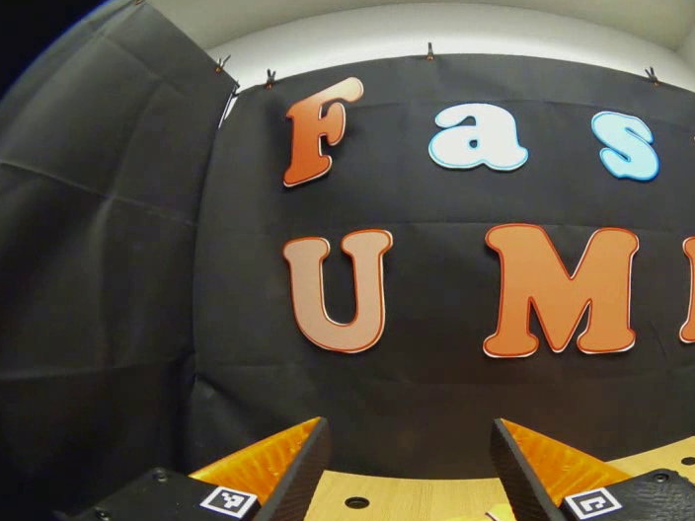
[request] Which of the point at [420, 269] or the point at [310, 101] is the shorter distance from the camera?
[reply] The point at [420, 269]
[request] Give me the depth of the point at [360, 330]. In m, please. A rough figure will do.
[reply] 0.70 m
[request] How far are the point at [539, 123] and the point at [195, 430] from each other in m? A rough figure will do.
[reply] 1.33 m
